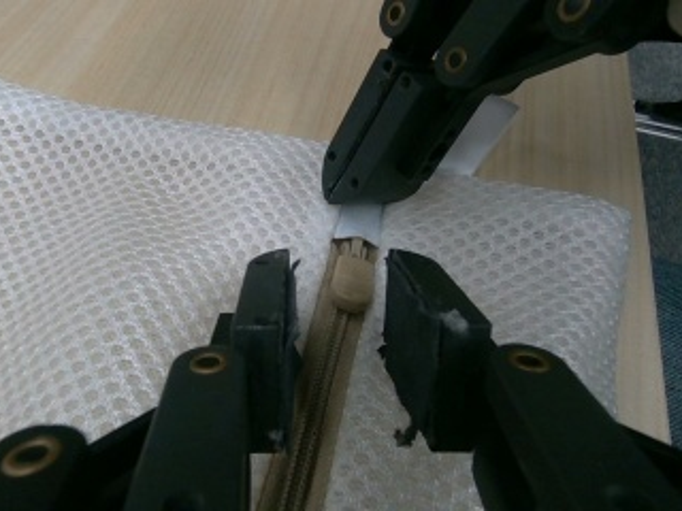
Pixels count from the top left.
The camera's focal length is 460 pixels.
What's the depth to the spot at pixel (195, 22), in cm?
approximately 17.4cm
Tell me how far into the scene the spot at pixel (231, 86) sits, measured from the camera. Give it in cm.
approximately 16.0cm
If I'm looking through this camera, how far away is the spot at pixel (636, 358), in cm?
approximately 12.7cm
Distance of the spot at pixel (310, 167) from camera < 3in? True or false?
false
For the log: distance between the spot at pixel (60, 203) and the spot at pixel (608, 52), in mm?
approximately 136mm
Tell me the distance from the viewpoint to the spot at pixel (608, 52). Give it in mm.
approximately 85mm
